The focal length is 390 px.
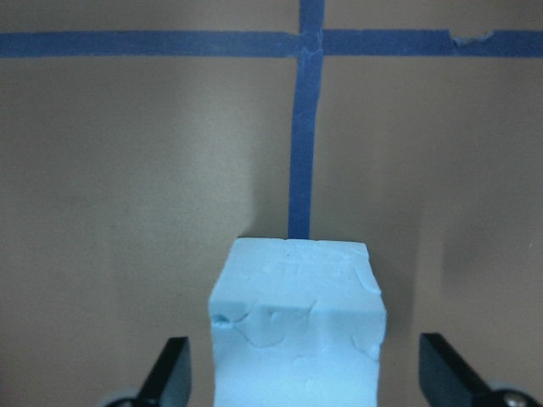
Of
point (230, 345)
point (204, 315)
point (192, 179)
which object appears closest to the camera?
point (230, 345)

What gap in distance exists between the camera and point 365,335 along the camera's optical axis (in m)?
0.13

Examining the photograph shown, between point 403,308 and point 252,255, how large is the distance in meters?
0.08

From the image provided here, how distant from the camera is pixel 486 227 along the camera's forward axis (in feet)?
0.57

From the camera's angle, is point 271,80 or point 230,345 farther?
point 271,80

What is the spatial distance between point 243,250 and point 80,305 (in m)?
0.10

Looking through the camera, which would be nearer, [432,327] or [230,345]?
[230,345]

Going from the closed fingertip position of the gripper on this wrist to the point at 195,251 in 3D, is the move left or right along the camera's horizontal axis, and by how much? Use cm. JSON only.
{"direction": "left", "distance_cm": 5.0}

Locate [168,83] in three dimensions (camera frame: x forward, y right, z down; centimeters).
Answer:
(17.1, -4.5, -5.2)

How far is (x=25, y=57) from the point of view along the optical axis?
174 millimetres

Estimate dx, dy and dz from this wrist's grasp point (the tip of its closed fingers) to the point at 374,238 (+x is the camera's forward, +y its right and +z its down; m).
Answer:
(0.022, 0.035, -0.041)

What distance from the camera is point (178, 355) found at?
0.430ft

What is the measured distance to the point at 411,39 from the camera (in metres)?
0.16

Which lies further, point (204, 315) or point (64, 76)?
point (204, 315)

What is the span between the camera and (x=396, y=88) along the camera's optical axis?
16.2 centimetres

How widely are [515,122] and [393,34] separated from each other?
2.45 inches

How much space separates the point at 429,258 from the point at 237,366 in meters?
0.10

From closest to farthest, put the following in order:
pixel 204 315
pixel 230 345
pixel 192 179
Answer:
1. pixel 230 345
2. pixel 192 179
3. pixel 204 315

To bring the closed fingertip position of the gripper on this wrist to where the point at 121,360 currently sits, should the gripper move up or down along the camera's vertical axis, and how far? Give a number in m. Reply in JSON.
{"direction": "down", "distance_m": 0.029}

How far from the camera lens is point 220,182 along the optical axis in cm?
18.2

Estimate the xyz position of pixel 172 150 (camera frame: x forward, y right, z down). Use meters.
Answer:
(0.179, -0.046, -0.024)

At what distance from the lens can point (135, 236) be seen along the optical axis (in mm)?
194

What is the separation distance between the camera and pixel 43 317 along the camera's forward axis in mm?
213

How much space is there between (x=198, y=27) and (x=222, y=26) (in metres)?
0.01

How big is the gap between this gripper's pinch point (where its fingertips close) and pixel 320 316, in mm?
40

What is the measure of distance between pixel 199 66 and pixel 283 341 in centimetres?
11.6

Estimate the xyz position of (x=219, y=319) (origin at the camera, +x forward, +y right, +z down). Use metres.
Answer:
(0.131, -0.018, 0.038)
